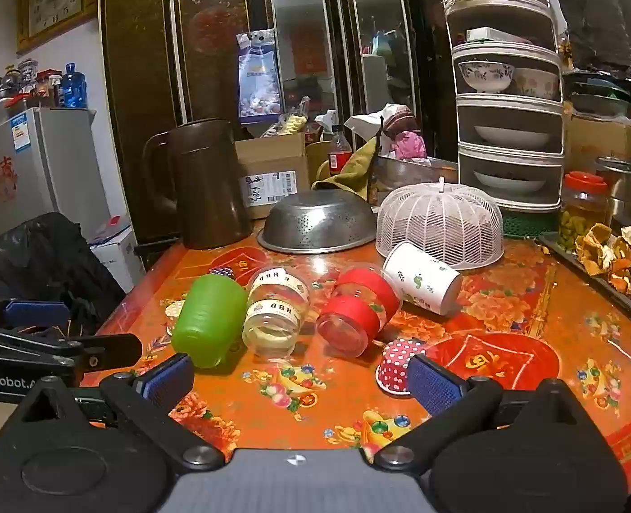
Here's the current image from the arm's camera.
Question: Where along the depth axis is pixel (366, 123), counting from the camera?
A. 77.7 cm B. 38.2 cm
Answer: A.

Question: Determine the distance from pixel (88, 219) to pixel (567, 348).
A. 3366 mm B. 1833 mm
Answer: B.

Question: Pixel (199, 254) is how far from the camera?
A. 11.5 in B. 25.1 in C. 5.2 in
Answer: B.

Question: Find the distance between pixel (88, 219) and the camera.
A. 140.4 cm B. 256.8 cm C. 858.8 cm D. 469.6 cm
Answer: A.

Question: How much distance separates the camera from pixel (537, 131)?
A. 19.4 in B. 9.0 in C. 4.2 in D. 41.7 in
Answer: A.

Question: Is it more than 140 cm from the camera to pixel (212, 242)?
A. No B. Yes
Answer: A.

